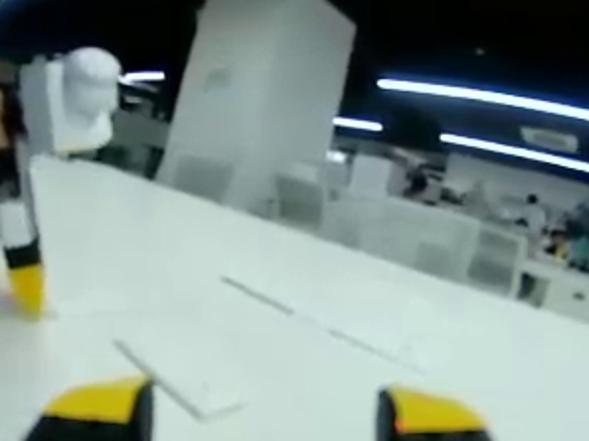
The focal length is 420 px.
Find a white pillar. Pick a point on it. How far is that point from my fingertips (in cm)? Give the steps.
Where the fingertips would meet: at (290, 359), depth ≈ 12.8 cm
White pillar: at (263, 84), depth ≈ 311.1 cm
Forward = object depth − fingertip depth = 311.1 − 12.8 = 298.3 cm
Right of the fingertips ≈ 4.7 cm
Down from the fingertips ≈ -86.6 cm
Total distance = √(forward² + right² + down²) = √(298.3² + 4.7² + (-86.6)²) = 310.7 cm
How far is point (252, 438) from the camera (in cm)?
19.9
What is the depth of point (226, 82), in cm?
333.9
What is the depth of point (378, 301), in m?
0.536
